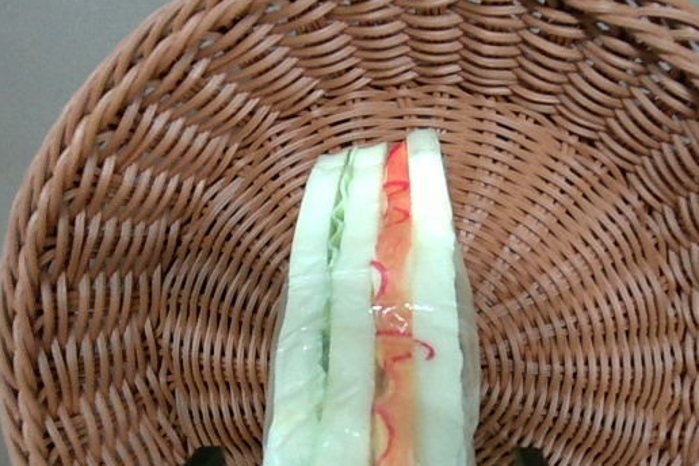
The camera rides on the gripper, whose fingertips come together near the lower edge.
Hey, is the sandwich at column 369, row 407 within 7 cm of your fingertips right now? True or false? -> true
